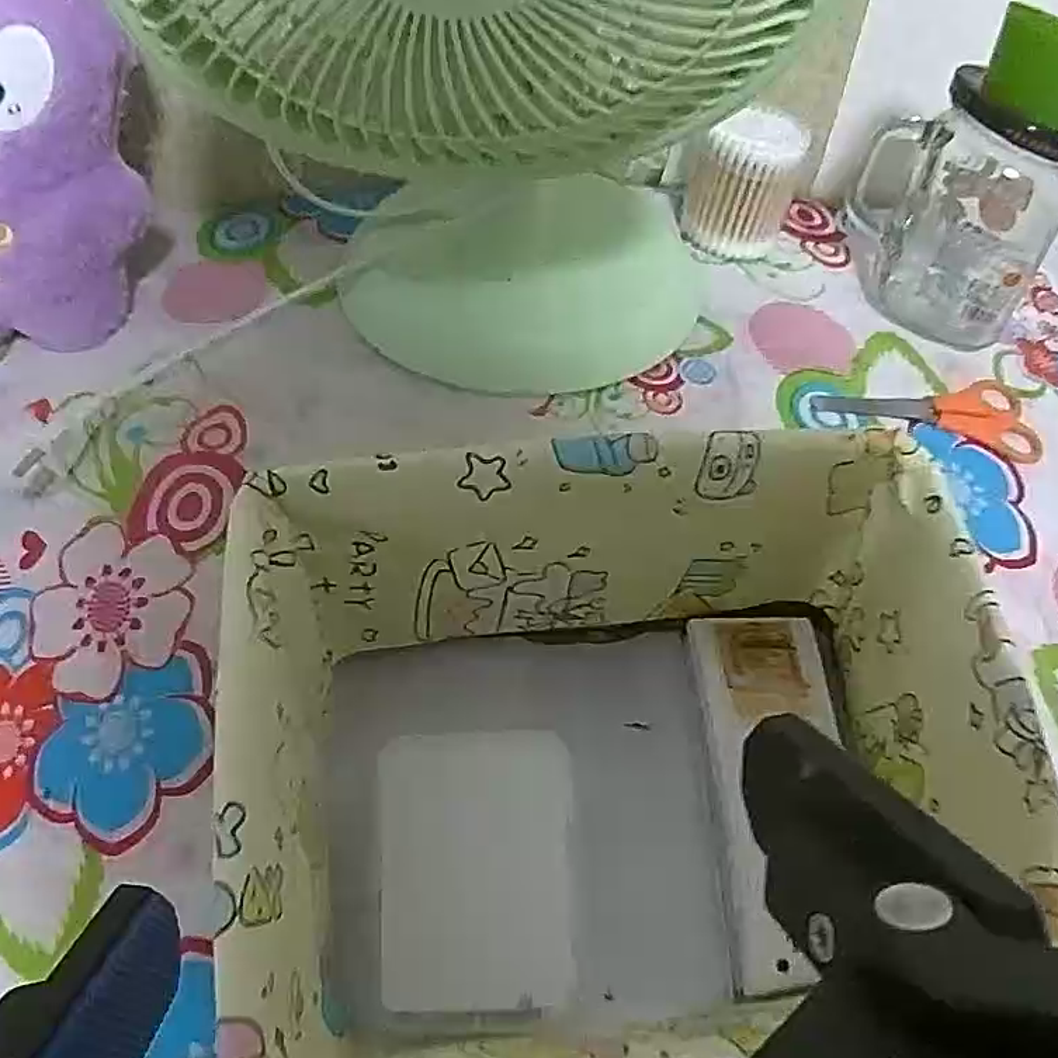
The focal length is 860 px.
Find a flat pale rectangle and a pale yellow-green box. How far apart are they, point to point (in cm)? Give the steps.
Flat pale rectangle: pixel (477, 873), depth: about 22.7 cm
Pale yellow-green box: pixel (533, 521), depth: about 23.1 cm
Gap in the image plane: about 9.6 cm
Depth gap = 23.1 - 22.7 = 0.4 cm
Distance = sqrt(gap in the image plane^2 + depth gap^2) = sqrt(9.6^2 + 0.4^2) = 9.6 cm
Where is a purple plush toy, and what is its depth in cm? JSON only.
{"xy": [13, 142], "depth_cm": 27.7}
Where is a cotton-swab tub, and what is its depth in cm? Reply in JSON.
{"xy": [750, 184], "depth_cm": 37.2}
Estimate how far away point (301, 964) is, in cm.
19.0
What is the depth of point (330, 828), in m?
0.25
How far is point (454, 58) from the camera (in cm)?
19.0
